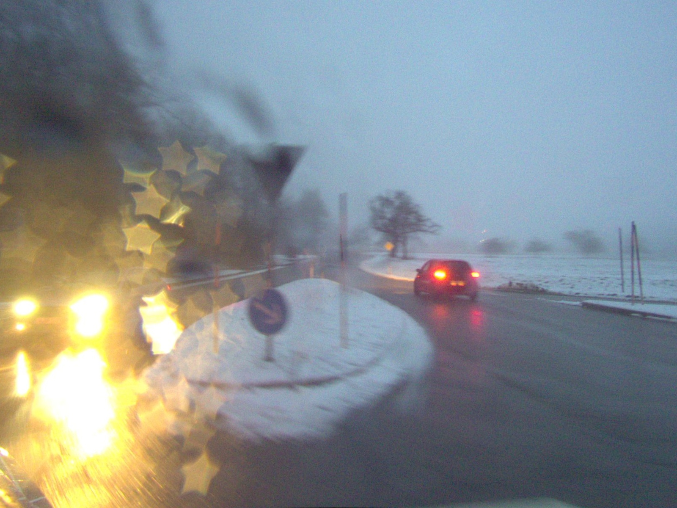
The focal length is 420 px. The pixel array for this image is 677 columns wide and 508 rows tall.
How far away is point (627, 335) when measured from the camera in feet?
27.6

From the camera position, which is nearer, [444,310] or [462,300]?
[444,310]

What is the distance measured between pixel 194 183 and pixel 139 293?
40.8m

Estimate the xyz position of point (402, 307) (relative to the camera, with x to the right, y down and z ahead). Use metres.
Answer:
(2.07, 1.68, 13.75)

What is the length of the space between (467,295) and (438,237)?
45085mm

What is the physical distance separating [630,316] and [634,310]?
18 cm

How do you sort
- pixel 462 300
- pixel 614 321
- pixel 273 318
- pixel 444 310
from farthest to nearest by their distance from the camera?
pixel 462 300, pixel 444 310, pixel 614 321, pixel 273 318

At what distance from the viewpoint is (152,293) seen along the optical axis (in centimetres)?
1029

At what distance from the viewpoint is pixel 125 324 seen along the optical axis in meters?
8.94

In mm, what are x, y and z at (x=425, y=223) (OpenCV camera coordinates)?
(12178, -4207, 59425)

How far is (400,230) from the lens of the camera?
52.0 meters

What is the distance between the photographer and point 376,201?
167 feet

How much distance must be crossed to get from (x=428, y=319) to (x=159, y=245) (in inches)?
1002

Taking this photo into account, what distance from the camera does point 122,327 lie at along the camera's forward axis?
8.75 m

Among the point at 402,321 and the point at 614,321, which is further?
the point at 614,321

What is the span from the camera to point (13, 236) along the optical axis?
1439cm

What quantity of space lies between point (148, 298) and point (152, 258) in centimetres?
2353

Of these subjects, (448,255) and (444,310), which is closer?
(444,310)

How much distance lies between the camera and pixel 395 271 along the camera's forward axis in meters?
42.4

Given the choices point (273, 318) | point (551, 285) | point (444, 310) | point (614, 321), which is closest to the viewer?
point (273, 318)

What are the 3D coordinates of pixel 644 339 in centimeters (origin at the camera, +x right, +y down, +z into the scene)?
(574, 155, 793)

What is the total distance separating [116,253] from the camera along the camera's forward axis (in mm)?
30480

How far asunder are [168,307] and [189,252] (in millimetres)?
29776
